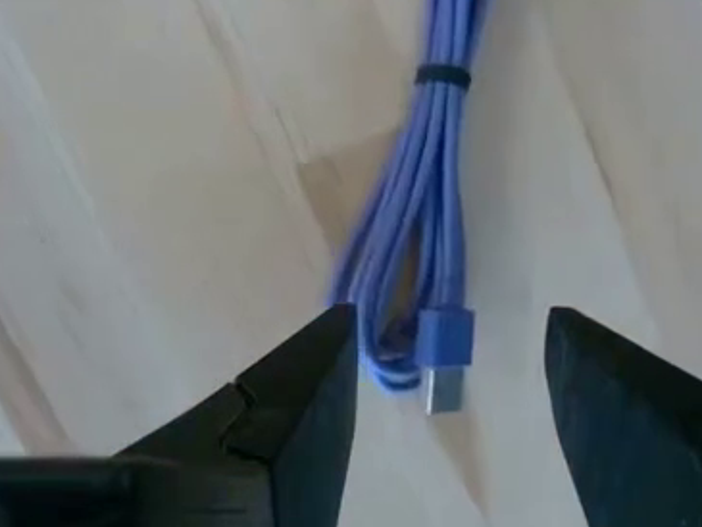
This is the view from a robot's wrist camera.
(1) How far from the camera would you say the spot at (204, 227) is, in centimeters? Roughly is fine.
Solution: Approximately 17 centimeters
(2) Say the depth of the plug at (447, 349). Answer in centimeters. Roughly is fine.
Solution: Approximately 16 centimeters
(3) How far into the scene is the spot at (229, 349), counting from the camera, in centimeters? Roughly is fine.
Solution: Approximately 17 centimeters
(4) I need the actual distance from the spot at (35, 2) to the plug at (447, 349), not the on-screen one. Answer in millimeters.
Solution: Approximately 134 millimeters
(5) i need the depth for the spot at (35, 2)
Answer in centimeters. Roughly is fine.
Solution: Approximately 16 centimeters
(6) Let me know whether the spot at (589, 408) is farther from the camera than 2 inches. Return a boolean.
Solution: True
